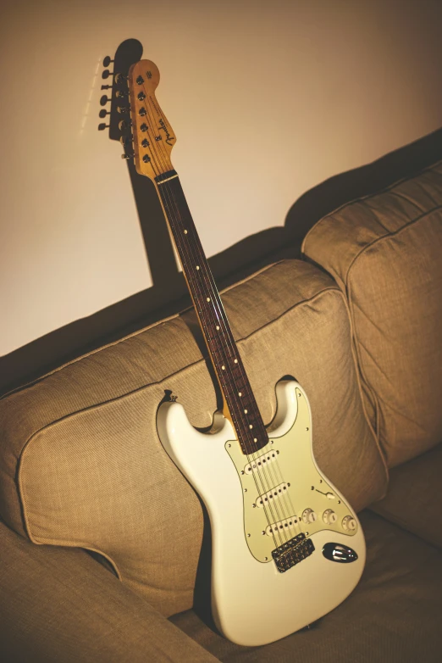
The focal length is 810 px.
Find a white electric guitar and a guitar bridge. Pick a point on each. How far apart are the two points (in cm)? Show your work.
White electric guitar: pixel (245, 459), depth ≈ 131.5 cm
Guitar bridge: pixel (292, 552), depth ≈ 133.6 cm
Difference across the image ≈ 17.4 cm
Depth difference = 133.6 - 131.5 = 2.1 cm
Total distance = √(difference across the image² + depth difference²) = √(17.4² + 2.1²) = 17.5 cm
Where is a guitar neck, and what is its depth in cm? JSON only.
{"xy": [213, 318], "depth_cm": 132.1}
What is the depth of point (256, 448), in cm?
132.4
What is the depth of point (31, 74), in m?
1.34
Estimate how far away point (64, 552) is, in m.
1.25
